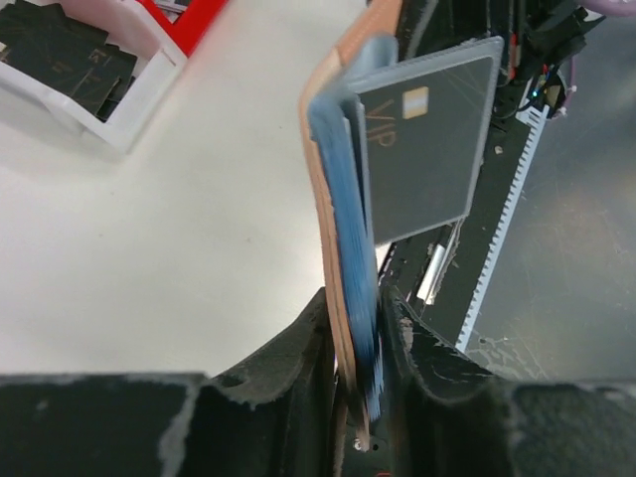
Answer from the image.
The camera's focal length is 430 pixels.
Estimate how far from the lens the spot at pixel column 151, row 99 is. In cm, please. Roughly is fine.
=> 44
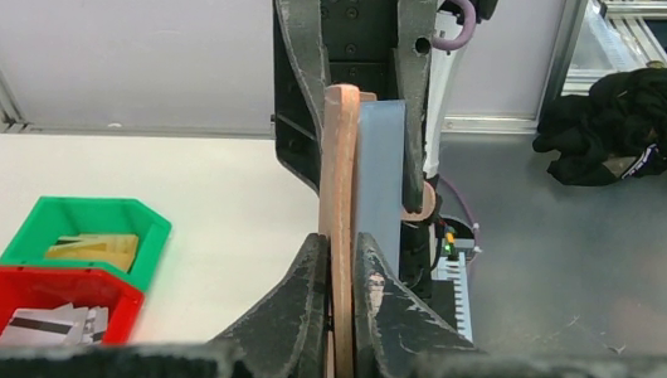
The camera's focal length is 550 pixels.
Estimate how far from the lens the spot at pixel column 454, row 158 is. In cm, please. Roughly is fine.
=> 91
